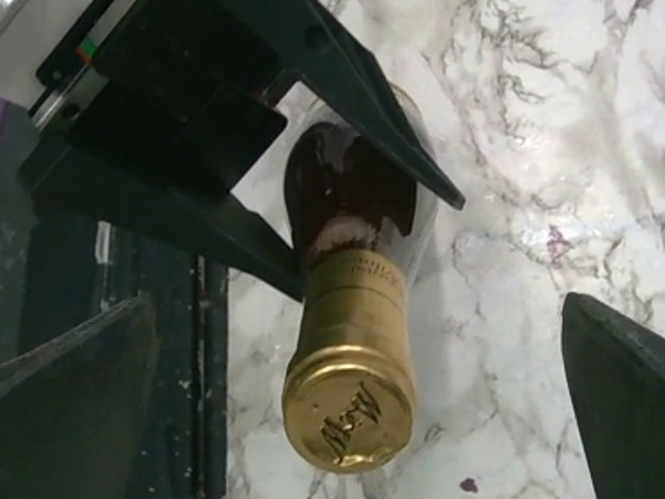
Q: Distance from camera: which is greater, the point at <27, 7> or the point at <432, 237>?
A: the point at <432, 237>
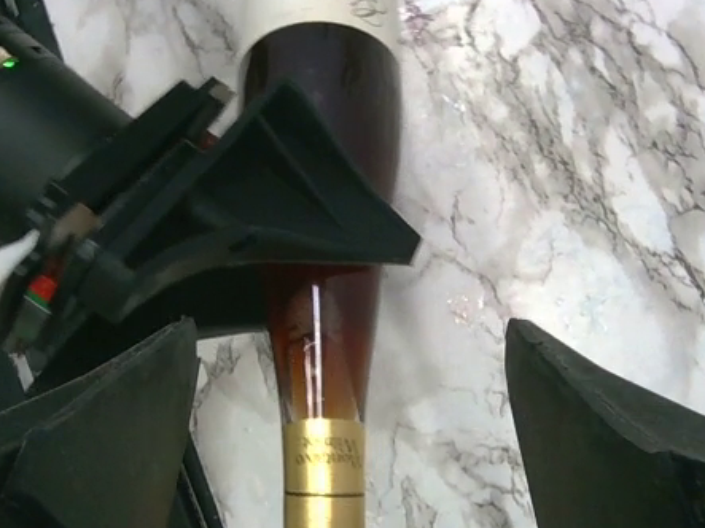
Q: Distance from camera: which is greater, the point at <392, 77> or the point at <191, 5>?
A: the point at <191, 5>
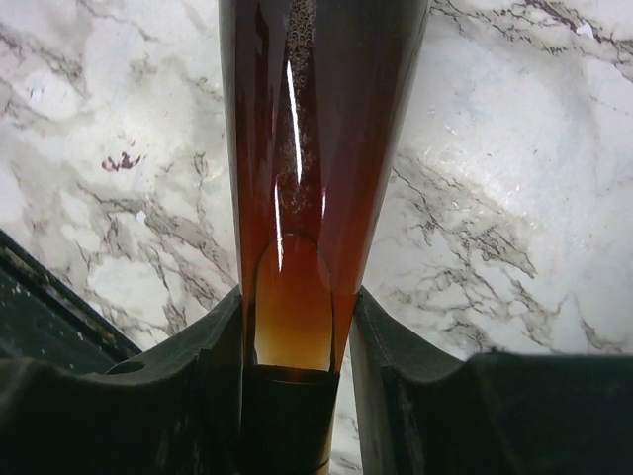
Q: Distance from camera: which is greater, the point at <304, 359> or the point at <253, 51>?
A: the point at <304, 359>
